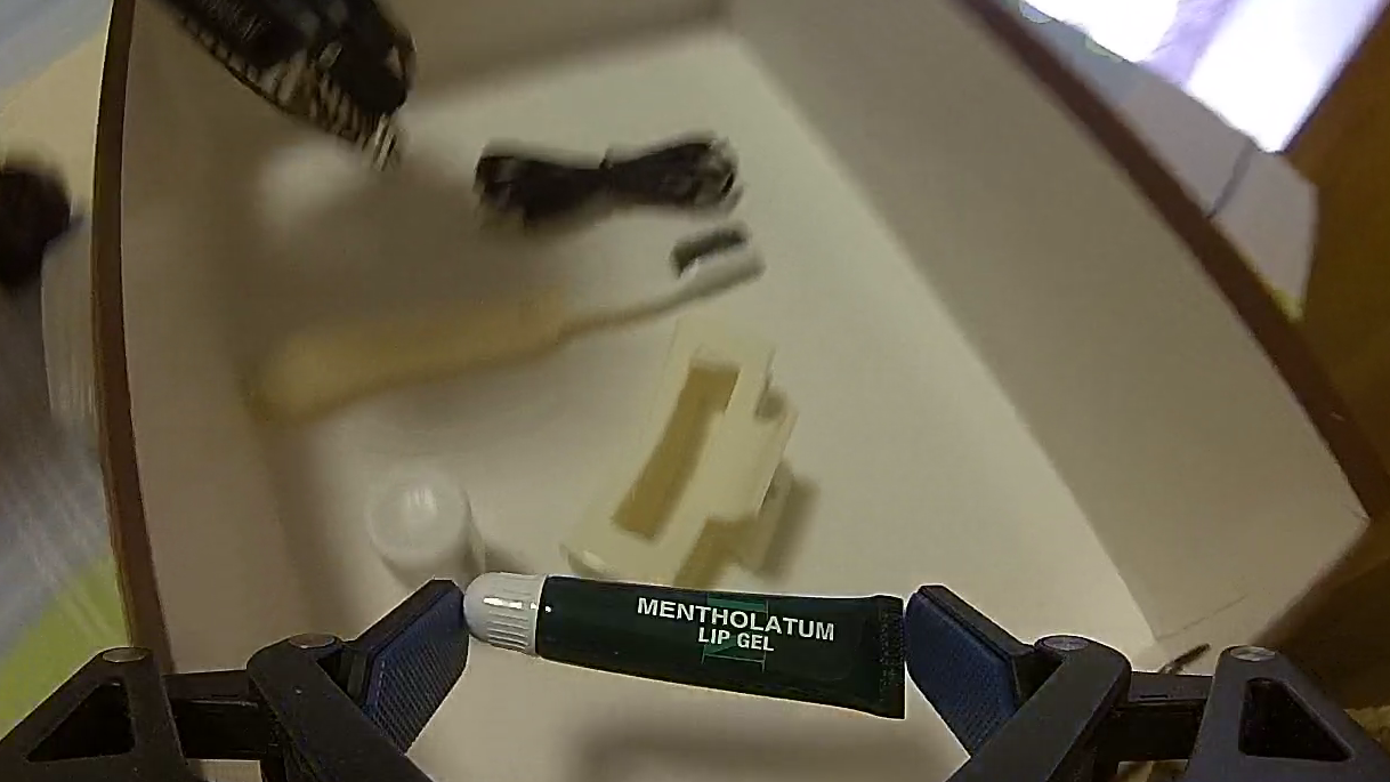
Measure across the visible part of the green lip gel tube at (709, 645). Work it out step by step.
Actual size ~ 7.1 cm
Edge pixels: (469, 631), (904, 658)
Size in pixels = sqrt((904 - 469)**2 + (658 - 631)**2) = 436 px
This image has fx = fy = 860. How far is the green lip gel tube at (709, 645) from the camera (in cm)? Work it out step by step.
Depth = focal length * actual size / size in pixels = 860 * 7.1 / 436 = 14.0 cm
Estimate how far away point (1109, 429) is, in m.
0.236
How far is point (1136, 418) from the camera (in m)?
0.224
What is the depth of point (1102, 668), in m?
0.085
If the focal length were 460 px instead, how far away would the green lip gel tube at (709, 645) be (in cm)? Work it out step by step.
Depth = focal length * actual size / size in pixels = 460 * 7.1 / 436 = 7.5 cm
